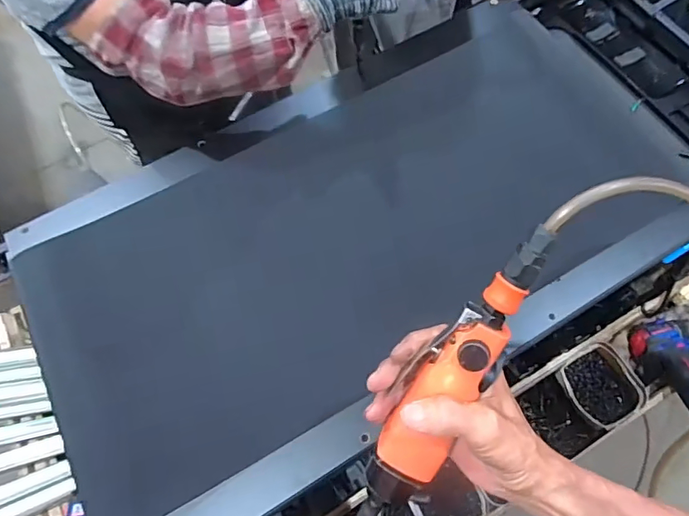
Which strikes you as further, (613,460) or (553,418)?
(613,460)

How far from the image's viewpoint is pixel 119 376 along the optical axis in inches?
23.52

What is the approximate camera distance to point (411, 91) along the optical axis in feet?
2.38

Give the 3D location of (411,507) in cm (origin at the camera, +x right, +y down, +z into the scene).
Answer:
(10.5, 37.7, 75.0)

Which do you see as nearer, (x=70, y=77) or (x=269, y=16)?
(x=269, y=16)

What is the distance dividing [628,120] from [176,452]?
69.2 cm

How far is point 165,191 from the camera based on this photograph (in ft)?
2.24

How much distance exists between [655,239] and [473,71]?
1.117ft

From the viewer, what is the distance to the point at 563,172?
2.025ft

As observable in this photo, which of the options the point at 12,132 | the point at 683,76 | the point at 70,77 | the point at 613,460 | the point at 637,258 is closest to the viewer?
the point at 637,258

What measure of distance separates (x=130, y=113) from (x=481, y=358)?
809mm

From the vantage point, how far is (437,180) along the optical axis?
0.67 metres

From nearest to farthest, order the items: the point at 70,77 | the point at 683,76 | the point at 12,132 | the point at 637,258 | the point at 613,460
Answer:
1. the point at 637,258
2. the point at 683,76
3. the point at 70,77
4. the point at 613,460
5. the point at 12,132

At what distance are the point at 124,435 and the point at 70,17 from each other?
47.3cm

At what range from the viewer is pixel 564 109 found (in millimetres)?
639

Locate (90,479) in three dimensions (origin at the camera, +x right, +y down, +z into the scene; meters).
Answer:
(-0.266, 0.238, 0.574)

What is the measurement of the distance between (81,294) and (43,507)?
473 mm

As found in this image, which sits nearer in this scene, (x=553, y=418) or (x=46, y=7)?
(x=46, y=7)

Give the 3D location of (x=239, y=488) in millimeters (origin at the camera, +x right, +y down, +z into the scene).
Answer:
(-110, 250, 563)

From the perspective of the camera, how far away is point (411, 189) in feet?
2.21

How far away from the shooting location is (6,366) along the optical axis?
38.50 inches

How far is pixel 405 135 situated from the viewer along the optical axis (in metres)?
0.70

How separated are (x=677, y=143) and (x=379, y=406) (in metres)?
0.61
